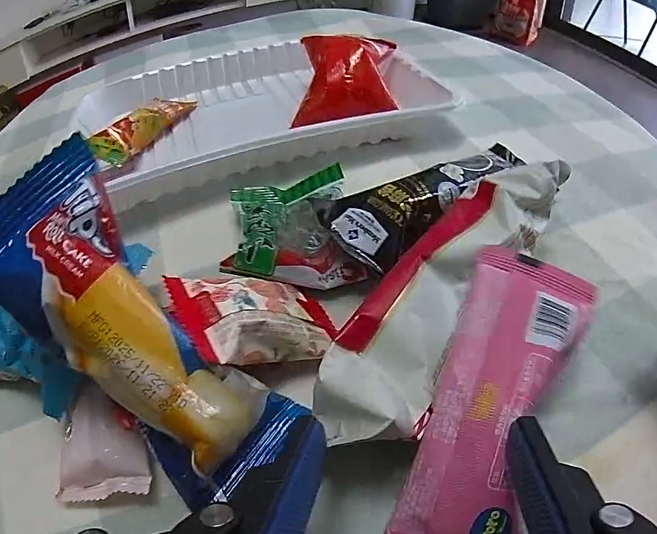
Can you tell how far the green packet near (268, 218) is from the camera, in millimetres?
220 mm.
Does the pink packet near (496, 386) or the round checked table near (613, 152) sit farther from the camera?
The round checked table.
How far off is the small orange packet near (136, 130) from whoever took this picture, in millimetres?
302 mm.
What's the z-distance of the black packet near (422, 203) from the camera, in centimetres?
20.1 cm.
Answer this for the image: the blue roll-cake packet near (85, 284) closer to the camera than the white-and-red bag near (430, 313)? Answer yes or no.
Yes.
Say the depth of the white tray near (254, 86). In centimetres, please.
39.4 cm.
